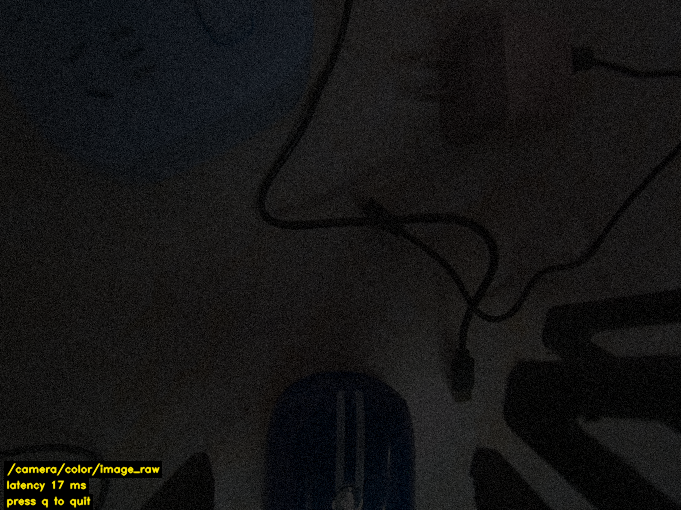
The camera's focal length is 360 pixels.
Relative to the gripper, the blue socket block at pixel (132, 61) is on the left.
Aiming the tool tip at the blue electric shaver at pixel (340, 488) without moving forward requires 1 mm to the right and 26 mm down.
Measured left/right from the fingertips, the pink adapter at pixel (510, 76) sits 67 mm to the right.
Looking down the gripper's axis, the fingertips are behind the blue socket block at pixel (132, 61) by 68 mm.
